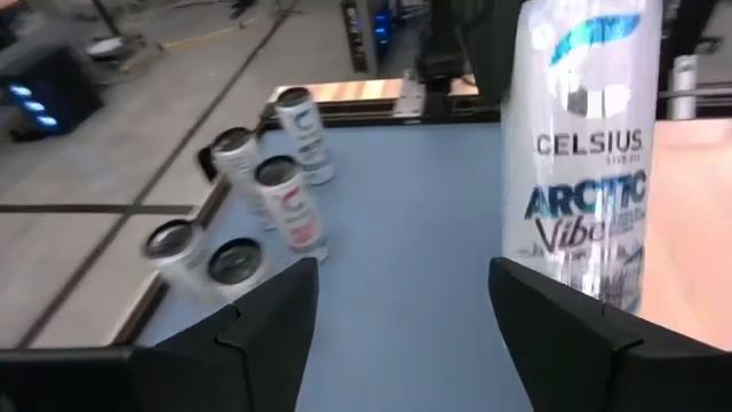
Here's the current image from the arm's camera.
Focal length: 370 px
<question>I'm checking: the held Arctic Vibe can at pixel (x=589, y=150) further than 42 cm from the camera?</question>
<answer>Nope.</answer>
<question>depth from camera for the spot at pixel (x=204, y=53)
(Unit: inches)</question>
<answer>135.0 in.</answer>
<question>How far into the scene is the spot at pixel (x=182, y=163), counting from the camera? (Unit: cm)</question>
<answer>218.5 cm.</answer>
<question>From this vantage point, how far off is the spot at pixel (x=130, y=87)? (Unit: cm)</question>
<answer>317.7 cm.</answer>
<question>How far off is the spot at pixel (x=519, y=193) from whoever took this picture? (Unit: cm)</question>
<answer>18.6 cm.</answer>
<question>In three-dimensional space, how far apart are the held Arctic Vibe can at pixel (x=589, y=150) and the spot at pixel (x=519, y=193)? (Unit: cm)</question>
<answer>3.6 cm.</answer>
